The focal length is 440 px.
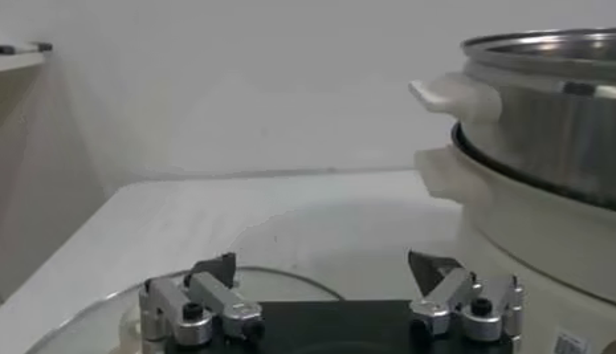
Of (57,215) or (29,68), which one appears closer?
(29,68)

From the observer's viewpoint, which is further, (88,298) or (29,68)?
(29,68)

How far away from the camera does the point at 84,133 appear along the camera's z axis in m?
0.678

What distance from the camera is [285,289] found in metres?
0.410

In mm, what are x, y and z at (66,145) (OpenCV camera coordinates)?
(-386, -51, 685)

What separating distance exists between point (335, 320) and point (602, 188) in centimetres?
15.8

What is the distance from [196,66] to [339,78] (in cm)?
21.5

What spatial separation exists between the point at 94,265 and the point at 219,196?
0.651 feet

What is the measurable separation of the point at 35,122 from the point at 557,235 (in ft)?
2.367

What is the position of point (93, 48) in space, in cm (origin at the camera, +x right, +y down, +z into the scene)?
(-32.0, -19.1, 63.3)

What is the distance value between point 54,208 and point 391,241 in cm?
57.0

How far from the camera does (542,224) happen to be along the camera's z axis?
0.846 ft

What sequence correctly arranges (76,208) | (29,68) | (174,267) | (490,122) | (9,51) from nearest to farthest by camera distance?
(490,122), (174,267), (9,51), (29,68), (76,208)

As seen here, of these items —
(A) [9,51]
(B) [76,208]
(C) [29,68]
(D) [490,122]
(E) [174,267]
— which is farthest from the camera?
(B) [76,208]

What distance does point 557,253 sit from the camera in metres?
0.256

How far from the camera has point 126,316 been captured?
37.8cm

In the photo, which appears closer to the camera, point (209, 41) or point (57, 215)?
point (209, 41)

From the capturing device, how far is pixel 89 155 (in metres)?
0.691

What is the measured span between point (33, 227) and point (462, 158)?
0.728 metres

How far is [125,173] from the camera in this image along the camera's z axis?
0.700m

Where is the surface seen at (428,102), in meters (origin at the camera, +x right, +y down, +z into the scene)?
(0.077, -0.047, 0.276)

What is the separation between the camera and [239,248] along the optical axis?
0.493 metres

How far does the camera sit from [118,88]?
2.143ft
